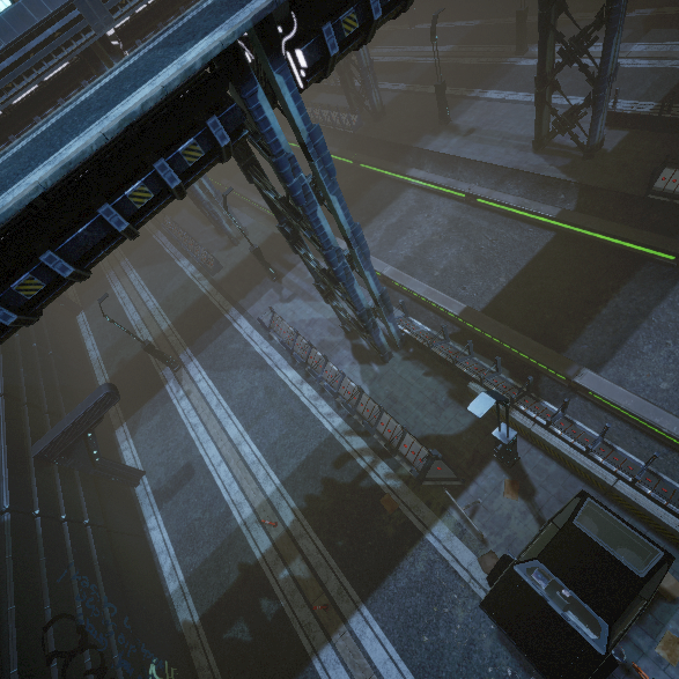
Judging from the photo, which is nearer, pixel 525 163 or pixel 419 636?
pixel 419 636

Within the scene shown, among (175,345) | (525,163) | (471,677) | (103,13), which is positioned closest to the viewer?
(471,677)

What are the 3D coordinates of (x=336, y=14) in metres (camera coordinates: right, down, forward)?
(-0.10, -7.21, 8.27)

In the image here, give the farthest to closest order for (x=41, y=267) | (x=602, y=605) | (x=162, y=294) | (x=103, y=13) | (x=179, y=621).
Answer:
(x=162, y=294) > (x=103, y=13) > (x=179, y=621) > (x=602, y=605) > (x=41, y=267)

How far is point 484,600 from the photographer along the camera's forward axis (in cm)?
915

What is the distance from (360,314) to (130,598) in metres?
12.6

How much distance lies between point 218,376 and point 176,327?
5902 mm

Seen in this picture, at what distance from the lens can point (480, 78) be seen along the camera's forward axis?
83.6 feet

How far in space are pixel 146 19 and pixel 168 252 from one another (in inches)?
583

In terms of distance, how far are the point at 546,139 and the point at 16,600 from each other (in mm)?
27484

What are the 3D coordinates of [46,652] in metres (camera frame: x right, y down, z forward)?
(-7.36, 7.87, 9.04)

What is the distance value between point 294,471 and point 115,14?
824 inches

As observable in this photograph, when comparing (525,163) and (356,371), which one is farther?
(525,163)

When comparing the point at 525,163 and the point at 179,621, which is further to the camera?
the point at 525,163

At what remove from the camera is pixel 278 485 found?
14.7m

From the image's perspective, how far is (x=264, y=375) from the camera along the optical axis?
59.4 ft

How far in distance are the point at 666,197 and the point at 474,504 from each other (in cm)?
1459

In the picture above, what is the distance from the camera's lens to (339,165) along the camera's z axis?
92.5 feet

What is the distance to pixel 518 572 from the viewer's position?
359 inches

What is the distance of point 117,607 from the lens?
11471 mm

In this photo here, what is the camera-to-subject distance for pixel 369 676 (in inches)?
413

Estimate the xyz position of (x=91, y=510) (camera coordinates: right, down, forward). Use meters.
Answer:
(-9.46, 6.53, 13.81)

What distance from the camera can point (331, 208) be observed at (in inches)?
408
